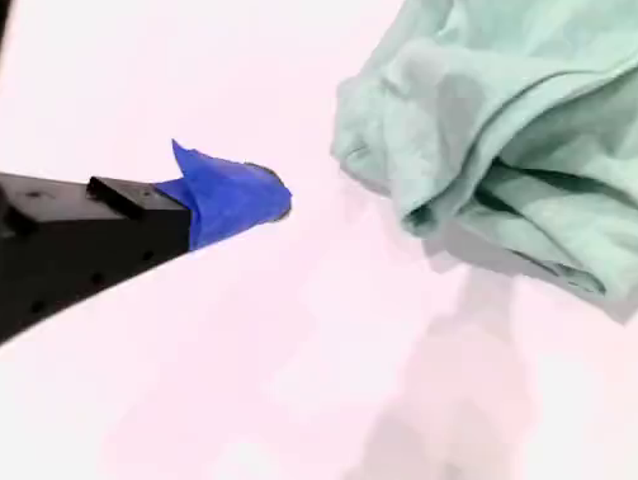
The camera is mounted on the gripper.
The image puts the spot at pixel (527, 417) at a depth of 14.7 cm.
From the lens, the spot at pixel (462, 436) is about 15.6 cm away.
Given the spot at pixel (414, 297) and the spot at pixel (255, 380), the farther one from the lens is the spot at pixel (255, 380).
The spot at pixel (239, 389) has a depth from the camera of 20.9 cm.
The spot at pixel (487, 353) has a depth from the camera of 15.5 cm.
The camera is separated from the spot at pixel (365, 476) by 17.3 cm.
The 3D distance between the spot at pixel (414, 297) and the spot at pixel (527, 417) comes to 4.9 cm.
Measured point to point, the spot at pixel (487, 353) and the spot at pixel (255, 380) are 9.5 cm apart.
